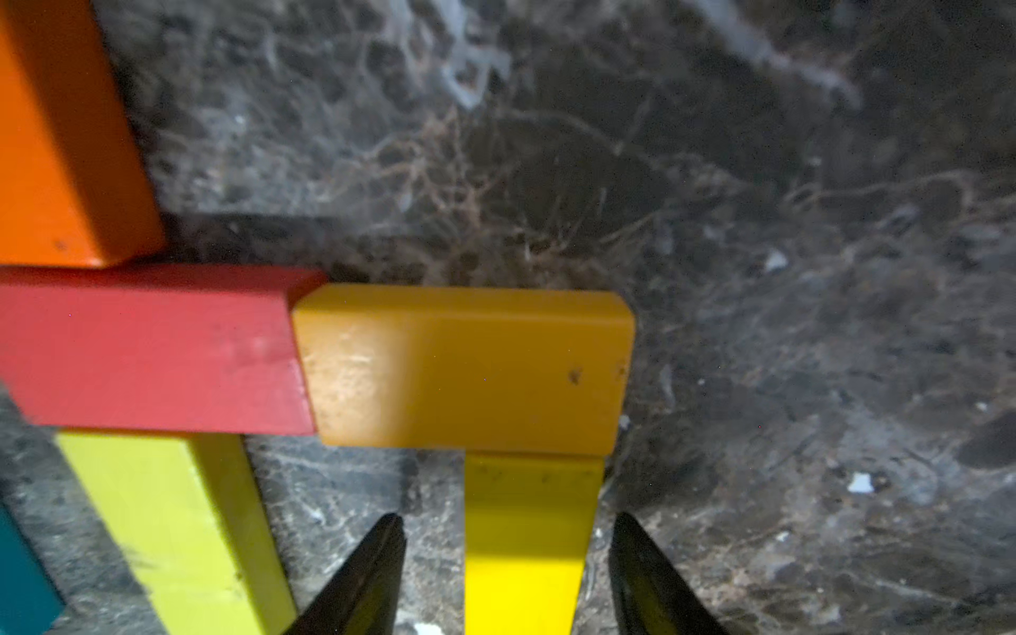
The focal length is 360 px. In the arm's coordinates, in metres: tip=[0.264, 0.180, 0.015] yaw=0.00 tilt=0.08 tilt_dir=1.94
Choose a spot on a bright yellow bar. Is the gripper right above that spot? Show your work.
Bright yellow bar: at (528, 544)
Spot straight below the gripper: (505, 527)
Gap right in the image ≈ 0.006 m
Gap up in the image ≈ 0.007 m (measured parallel to the ground, though from here the point appears below the landing spot)
Image right, in the arm's axes = (cos(yaw), sin(yaw)) = (cos(0.00), sin(0.00)) = (1.000, 0.000)
Image up, in the arm's axes = (-sin(yaw), cos(yaw)) = (0.000, 1.000)
Move = gap right × image right + gap up × image up = 0.006 × (1.000, 0.000) + 0.007 × (0.000, 1.000) = (0.006, 0.007) m
Goal = tip + move = (0.264, 0.180) + (0.006, 0.007) = (0.270, 0.187) m
Length of the move = √(0.006² + 0.007²) = 0.009 m
Lined up (within 0.02 m)? 0.009 < 0.02, so yes
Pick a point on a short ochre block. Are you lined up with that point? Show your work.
Short ochre block: at (467, 368)
Spot straight below the gripper: (505, 527)
Gap right in the image ≈ -0.007 m
Gap up in the image ≈ 0.050 m
Image right, in the arm's axes = (cos(yaw), sin(yaw)) = (cos(0.00), sin(0.00)) = (1.000, 0.000)
Image up, in the arm's axes = (-sin(yaw), cos(yaw)) = (0.000, 1.000)
Move = gap right × image right + gap up × image up = -0.007 × (1.000, 0.000) + 0.050 × (0.000, 1.000) = (-0.007, 0.050) m
Goal = tip + move = (0.264, 0.180) + (-0.007, 0.050) = (0.257, 0.230) m
Length of the move = √((-0.007)² + 0.050²) = 0.050 m
Lined up (within 0.02 m)? 0.050 ≥ 0.02, so no
